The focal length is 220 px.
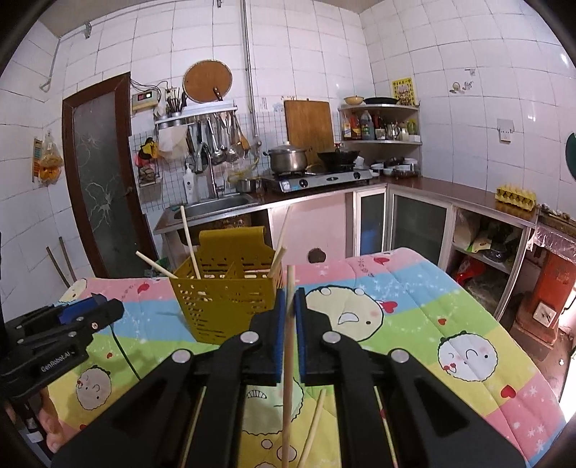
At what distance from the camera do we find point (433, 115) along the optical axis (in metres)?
1.372

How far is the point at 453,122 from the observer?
4.048 feet

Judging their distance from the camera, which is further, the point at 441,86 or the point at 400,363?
the point at 441,86

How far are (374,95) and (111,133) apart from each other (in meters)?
2.433

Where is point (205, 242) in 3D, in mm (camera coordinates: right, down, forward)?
(-130, 10, 332)

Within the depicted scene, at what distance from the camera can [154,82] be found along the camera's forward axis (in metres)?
1.092

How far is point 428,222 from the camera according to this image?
122.2 cm

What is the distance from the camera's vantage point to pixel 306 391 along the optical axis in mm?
228

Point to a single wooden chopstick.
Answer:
(288,346)

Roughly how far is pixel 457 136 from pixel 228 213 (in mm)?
1785

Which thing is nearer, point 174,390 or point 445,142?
point 174,390

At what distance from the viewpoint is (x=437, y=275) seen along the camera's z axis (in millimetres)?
370

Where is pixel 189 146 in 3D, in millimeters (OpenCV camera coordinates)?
(-678, -614, 1325)

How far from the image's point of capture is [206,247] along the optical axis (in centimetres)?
33.4

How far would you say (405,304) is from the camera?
334 millimetres

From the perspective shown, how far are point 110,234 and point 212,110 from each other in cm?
121.7

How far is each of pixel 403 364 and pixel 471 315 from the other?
34.0cm

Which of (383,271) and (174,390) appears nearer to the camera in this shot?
(174,390)
